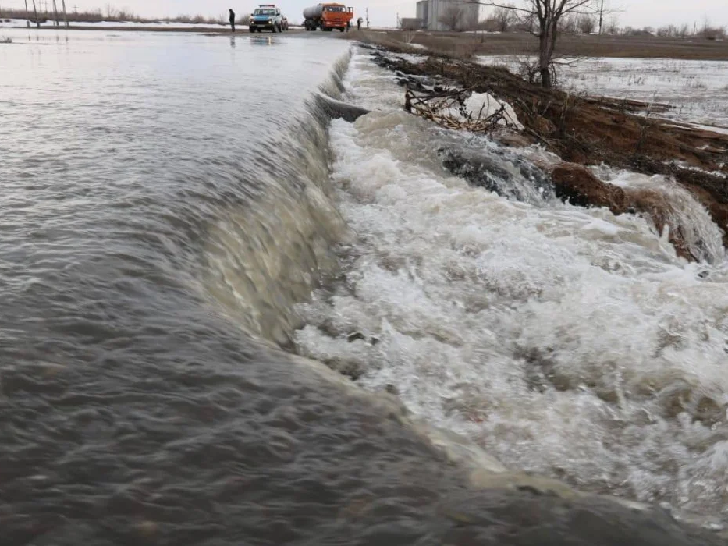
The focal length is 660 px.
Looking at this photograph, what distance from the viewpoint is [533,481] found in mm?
2229

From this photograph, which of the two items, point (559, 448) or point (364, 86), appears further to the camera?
point (364, 86)

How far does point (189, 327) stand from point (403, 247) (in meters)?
2.96

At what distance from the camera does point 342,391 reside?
2655 millimetres

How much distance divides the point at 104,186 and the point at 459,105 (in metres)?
8.53

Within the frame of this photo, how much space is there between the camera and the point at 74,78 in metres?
11.7

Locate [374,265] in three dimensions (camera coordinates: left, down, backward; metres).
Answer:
(-0.09, -0.06, -5.13)

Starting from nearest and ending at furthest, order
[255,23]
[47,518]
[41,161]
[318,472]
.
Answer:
[47,518], [318,472], [41,161], [255,23]

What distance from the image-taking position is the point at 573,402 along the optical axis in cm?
336

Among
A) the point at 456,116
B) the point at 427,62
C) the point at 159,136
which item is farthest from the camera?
the point at 427,62

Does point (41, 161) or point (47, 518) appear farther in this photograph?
point (41, 161)

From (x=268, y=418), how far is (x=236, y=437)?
164 millimetres

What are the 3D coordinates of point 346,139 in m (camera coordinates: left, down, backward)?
(0.24, -1.94, -9.56)

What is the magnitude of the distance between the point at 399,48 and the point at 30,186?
38.6 meters

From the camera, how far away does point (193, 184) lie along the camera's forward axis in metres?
4.69

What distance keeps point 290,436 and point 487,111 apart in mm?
9936

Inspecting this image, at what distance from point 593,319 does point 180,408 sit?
9.66 feet

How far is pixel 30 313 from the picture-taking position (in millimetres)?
2725

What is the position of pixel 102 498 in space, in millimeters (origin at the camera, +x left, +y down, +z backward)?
(714, 619, -1847)

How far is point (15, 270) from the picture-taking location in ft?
10.2

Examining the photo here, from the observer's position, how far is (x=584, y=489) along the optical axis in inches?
104

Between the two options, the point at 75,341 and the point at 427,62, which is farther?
the point at 427,62

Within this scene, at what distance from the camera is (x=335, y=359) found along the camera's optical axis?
11.7 ft
